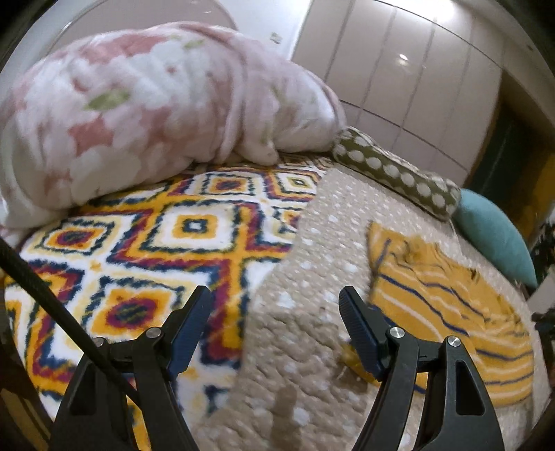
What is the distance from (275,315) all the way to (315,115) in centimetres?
41.5

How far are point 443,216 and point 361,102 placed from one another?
5.768 feet

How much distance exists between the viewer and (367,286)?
0.22 meters

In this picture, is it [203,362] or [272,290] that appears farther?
[272,290]

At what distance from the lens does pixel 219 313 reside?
15.8cm

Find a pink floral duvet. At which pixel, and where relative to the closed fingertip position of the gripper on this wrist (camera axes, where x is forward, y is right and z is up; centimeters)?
(139, 104), offset (4.1, -15.4, 17.9)

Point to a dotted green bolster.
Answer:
[399, 173]

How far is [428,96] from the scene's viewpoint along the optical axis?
4.299ft

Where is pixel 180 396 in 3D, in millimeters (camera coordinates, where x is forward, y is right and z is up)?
(95, -60, -103)

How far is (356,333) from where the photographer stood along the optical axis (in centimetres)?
8.4

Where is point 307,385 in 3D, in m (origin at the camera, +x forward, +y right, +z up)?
(0.120, 0.022, -0.107)

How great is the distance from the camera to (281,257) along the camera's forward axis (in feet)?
0.74

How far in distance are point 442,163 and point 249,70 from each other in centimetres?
217.9

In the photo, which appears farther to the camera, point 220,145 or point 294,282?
point 220,145

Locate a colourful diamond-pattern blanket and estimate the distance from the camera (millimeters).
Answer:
(156, 243), 194 millimeters

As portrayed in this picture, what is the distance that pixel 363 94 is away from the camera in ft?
5.32

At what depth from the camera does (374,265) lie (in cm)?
24.0

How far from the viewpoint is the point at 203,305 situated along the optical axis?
0.327 ft

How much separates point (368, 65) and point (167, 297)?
2311 millimetres

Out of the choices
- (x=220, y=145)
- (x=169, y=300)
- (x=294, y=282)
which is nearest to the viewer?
(x=169, y=300)
